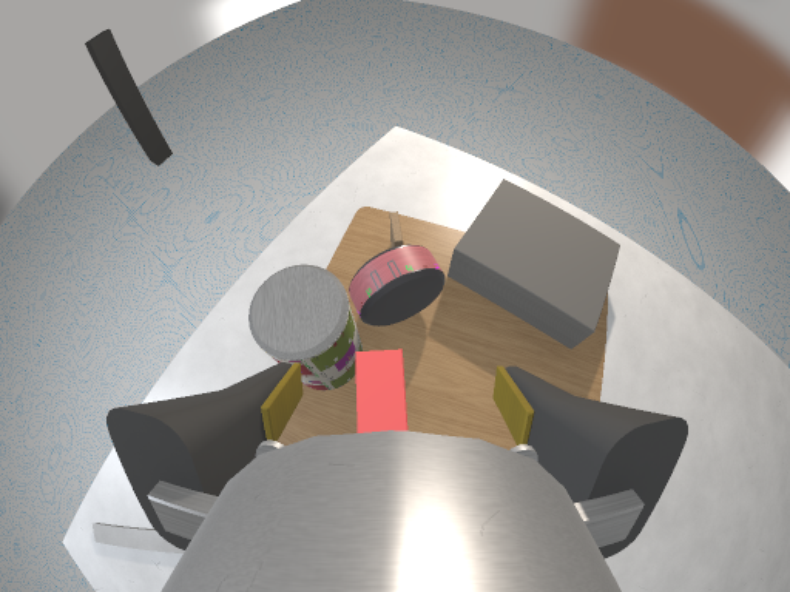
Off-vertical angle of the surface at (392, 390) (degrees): 90 deg
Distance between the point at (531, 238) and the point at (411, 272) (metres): 0.143 metres
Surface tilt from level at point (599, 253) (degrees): 0 deg
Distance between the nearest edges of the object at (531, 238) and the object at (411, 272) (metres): 0.022 metres
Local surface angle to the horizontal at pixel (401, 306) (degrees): 90 deg
